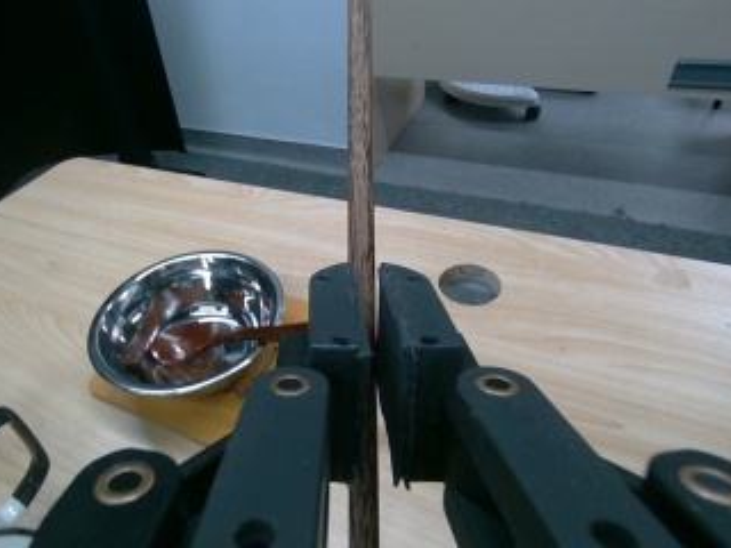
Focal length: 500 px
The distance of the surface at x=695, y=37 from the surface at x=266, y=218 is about 47 inches.
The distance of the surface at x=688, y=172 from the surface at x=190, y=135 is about 68 inches.
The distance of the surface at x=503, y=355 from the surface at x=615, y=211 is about 50 inches.
